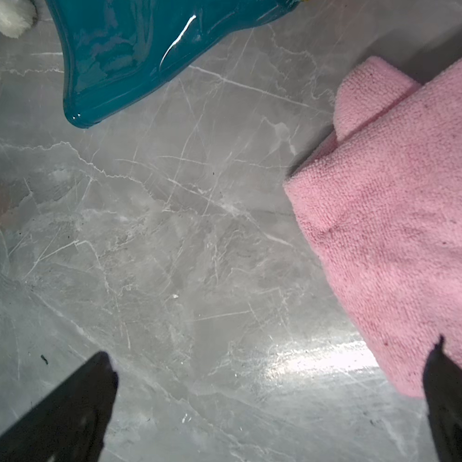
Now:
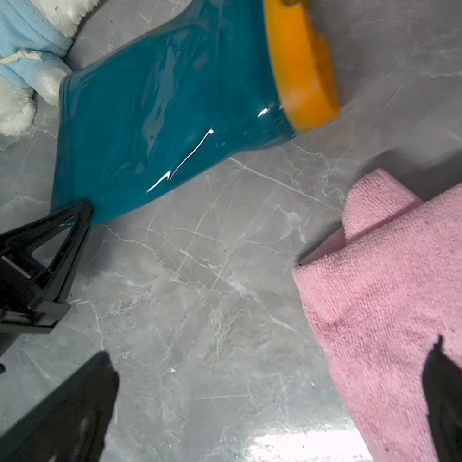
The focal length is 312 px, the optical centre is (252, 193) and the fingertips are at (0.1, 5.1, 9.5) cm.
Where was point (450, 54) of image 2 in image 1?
out of view
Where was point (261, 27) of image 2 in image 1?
out of view
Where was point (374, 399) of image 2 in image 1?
[372, 299]
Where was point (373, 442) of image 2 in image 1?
[373, 339]
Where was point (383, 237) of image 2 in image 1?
[378, 130]
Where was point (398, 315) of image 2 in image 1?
[395, 214]
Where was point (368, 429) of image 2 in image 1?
[367, 327]
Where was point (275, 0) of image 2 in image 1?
out of view
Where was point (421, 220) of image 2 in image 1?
[420, 104]
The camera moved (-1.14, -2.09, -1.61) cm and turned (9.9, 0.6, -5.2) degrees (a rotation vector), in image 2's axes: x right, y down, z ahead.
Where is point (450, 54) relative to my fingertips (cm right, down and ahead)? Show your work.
In image 1: out of view, so can't triangulate
Estimated depth ≈ 21.2 cm
Right of the camera ≈ 13.4 cm
Down from the camera ≈ -8.8 cm
Offset = (right, down, depth) - fingertips = (13.4, -8.8, 21.2) - (0.1, 5.1, 9.5) = (13.3, -13.9, 11.7) cm
Between the fingers? no
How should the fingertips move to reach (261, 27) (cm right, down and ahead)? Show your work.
In image 1: out of view, so can't triangulate
Estimated depth ≈ 18.8 cm
Right of the camera ≈ 0.5 cm
Down from the camera ≈ -9.3 cm
Offset = (right, down, depth) - fingertips = (0.5, -9.3, 18.8) - (0.1, 5.1, 9.5) = (0.4, -14.4, 9.3) cm
Between the fingers? no
